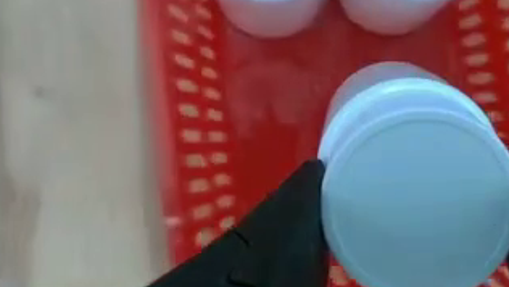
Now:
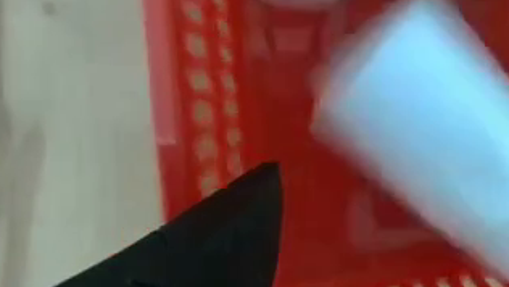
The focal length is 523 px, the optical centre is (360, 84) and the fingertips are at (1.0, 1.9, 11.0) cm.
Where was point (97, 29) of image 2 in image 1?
[81, 104]
